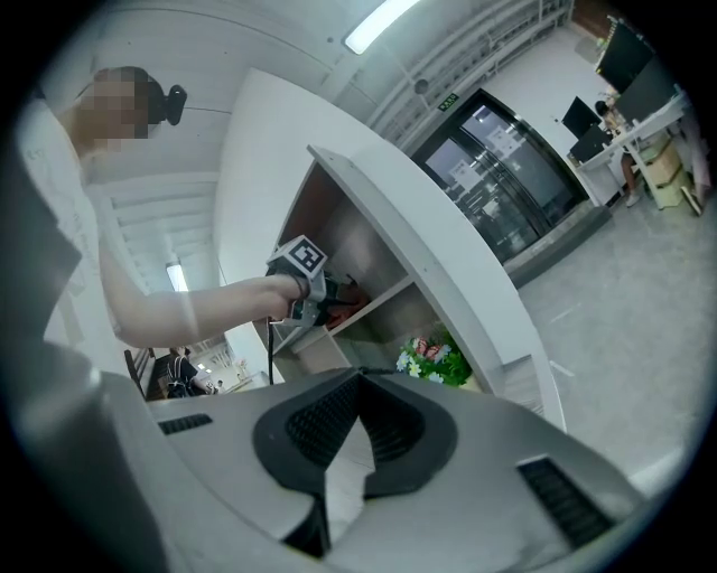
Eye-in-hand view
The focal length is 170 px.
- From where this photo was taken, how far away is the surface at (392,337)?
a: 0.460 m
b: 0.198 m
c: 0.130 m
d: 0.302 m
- a
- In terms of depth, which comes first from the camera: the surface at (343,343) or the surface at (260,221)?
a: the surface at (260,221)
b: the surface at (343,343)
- b
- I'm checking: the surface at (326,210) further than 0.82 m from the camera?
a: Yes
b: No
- b
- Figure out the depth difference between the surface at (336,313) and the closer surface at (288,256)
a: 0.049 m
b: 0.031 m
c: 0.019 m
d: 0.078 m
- d
